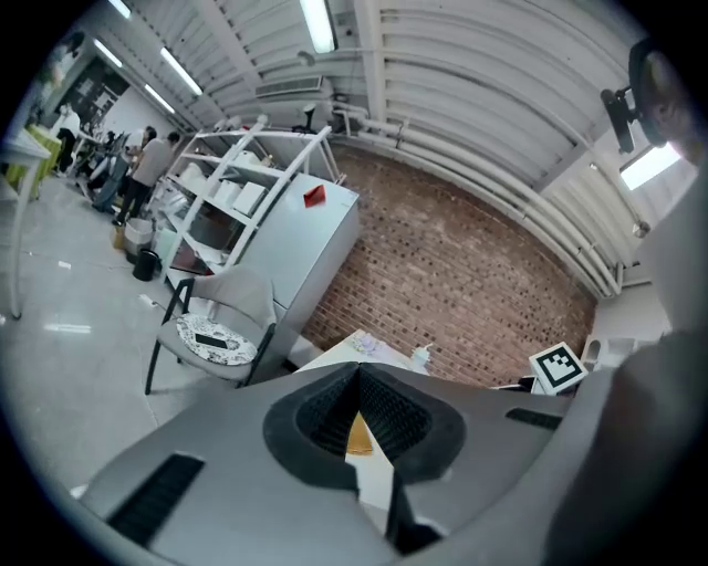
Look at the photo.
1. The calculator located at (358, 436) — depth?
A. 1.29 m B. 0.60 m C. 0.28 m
C.
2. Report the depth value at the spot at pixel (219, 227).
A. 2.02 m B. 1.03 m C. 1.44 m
C.
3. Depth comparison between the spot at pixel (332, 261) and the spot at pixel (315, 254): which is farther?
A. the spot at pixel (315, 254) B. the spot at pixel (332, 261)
B.
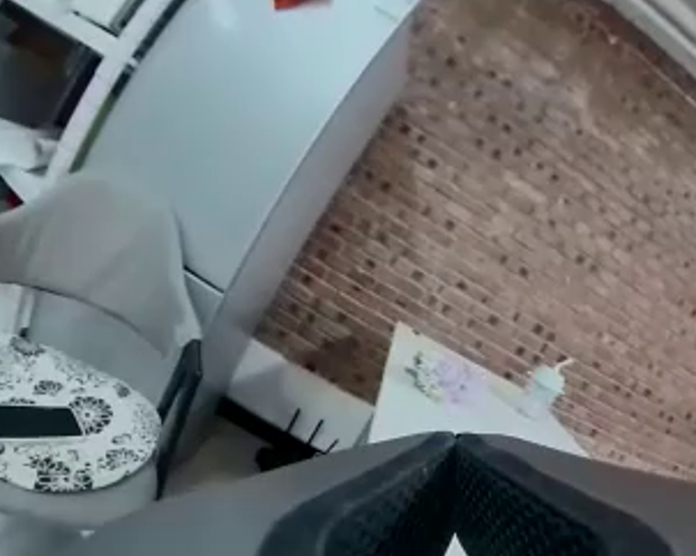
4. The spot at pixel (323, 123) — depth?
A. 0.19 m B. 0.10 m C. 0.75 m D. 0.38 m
C.
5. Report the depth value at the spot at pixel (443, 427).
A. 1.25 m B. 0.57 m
B.
